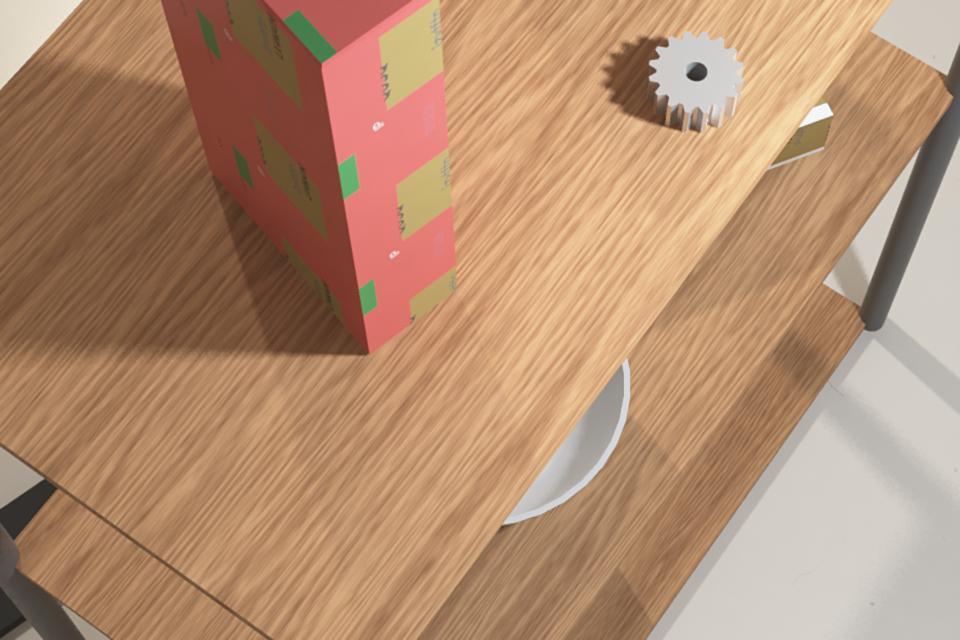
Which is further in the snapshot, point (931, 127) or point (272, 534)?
point (931, 127)

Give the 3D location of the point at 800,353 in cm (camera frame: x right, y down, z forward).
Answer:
(21.0, 2.2, 136.2)

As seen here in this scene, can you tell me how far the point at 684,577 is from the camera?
51.26 inches

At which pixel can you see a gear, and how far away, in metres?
(694, 81), 0.738 metres

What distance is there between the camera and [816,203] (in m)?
1.07

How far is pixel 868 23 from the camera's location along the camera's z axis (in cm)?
76.4

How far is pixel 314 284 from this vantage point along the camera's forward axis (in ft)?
2.35

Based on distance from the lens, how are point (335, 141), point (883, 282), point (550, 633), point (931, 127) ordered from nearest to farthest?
point (335, 141) → point (550, 633) → point (931, 127) → point (883, 282)

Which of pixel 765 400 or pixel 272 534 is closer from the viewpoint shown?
pixel 272 534

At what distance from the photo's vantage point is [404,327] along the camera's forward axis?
2.347ft

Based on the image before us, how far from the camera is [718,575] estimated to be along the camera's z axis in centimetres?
131.1

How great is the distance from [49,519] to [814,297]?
579mm

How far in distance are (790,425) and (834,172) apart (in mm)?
302

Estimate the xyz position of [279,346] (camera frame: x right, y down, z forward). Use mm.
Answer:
(-69, 9, 716)

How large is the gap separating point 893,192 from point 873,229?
0.105ft

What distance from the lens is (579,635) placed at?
128.8 cm

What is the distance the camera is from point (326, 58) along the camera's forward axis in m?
0.54

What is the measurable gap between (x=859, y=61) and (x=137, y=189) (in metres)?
0.49
